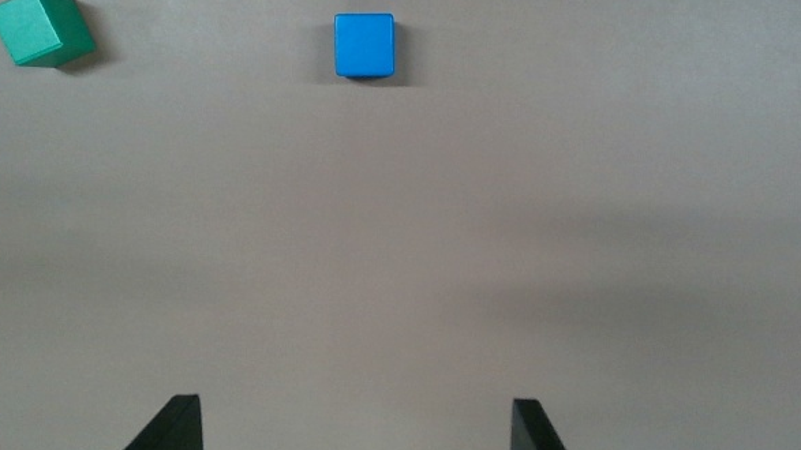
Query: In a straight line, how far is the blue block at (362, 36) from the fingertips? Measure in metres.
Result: My estimate: 0.345 metres.
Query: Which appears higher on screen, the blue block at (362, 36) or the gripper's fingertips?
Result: In the image, the blue block at (362, 36) appears higher than the gripper's fingertips.
